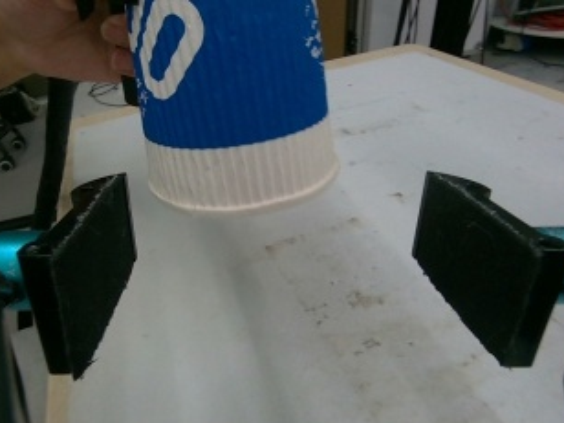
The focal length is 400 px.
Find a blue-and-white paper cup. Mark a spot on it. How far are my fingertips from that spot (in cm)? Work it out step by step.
Where the fingertips would meet: pixel (275, 242), depth ≈ 11.2 cm
Blue-and-white paper cup: pixel (227, 54), depth ≈ 11.6 cm
Ahead = object depth − fingertip depth = 11.6 − 11.2 = 0.4 cm
Right of the fingertips ≈ -1.3 cm
Down from the fingertips ≈ -5.5 cm
Total distance = √(ahead² + right² + down²) = √(0.4² + (-1.3)² + (-5.5)²) = 5.7 cm
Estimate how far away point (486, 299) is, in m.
0.08
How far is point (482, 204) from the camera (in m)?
0.09
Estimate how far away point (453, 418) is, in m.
0.18
